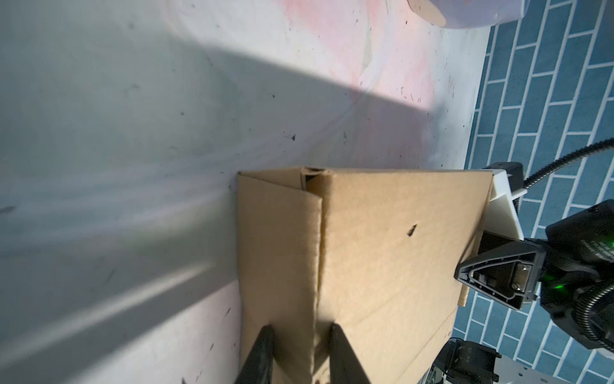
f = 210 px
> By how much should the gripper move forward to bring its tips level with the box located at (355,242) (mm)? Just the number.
10
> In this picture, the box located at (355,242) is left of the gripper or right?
right
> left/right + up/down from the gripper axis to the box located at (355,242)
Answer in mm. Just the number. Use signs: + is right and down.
(22, -36)
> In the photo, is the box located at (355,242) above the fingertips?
yes
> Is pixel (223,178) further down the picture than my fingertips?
no
